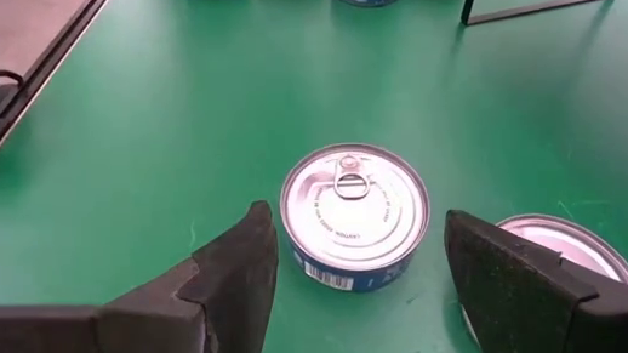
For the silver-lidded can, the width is 8 cm.
